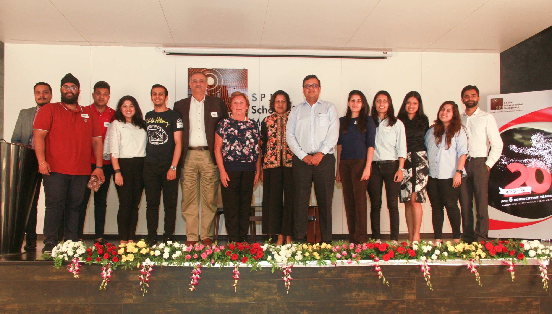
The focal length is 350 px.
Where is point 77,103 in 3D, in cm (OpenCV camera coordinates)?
(-178, -48, 311)

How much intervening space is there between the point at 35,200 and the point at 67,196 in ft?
1.62

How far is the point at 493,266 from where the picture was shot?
8.62 ft

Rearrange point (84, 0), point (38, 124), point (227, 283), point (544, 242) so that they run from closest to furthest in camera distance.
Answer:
point (227, 283), point (38, 124), point (84, 0), point (544, 242)

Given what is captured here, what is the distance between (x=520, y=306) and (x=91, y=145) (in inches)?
148

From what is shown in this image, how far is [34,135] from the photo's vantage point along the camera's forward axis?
288cm

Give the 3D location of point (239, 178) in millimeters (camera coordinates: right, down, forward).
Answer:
(-344, 208, 3305)

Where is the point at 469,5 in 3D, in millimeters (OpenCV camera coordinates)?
(2011, -1570, 3604)

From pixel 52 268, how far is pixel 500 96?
5.20 metres

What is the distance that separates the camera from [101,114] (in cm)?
372

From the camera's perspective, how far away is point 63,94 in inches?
119

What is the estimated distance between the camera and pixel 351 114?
3.46 meters

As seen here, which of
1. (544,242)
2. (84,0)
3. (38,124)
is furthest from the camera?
(544,242)

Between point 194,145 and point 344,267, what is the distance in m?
1.86

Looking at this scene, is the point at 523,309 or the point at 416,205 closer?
the point at 523,309

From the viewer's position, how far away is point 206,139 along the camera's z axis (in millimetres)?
3471

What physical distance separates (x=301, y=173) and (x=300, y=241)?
0.62 meters

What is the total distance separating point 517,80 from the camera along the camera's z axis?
470 centimetres

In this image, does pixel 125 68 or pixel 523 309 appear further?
pixel 125 68

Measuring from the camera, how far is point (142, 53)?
4.65m

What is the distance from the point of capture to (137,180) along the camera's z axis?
3.33 metres

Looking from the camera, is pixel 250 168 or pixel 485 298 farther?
pixel 250 168

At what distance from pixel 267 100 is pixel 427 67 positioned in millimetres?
2314
